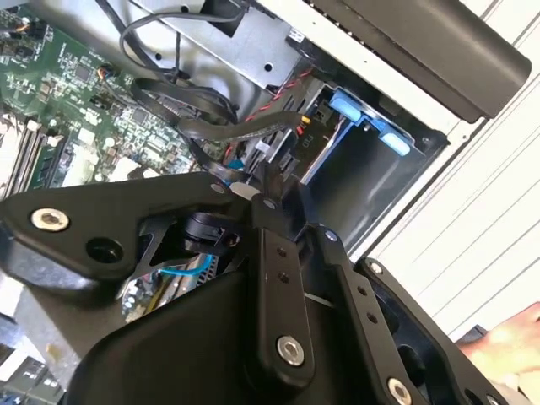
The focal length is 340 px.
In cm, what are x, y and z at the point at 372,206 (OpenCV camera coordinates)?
(6.4, 0.3, 20.7)

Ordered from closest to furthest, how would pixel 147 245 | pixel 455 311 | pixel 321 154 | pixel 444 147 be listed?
pixel 147 245
pixel 444 147
pixel 321 154
pixel 455 311

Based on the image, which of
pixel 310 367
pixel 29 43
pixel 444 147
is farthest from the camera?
pixel 29 43

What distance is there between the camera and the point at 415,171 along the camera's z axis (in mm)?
180

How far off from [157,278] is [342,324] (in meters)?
0.255

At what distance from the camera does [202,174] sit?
0.117 metres

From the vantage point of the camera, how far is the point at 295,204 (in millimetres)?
144

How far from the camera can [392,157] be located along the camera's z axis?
0.215 meters

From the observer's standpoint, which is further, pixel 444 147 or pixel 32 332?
pixel 444 147

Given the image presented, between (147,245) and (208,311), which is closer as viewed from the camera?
(208,311)

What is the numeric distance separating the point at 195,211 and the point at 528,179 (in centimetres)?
37.0

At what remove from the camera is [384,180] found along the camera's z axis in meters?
0.210

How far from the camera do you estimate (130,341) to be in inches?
2.37

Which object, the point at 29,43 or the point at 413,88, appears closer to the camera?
the point at 413,88

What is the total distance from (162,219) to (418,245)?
34.9 cm

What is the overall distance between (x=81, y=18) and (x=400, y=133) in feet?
0.948

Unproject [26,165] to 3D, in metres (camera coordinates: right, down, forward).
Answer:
(-0.235, -0.034, 0.320)

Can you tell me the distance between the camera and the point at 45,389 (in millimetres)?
317

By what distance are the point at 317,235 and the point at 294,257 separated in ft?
0.092

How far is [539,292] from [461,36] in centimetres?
40.2

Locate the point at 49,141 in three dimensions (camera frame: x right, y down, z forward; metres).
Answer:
(-0.202, -0.055, 0.304)

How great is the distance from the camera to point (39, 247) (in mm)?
63

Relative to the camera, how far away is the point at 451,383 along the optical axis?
80 millimetres
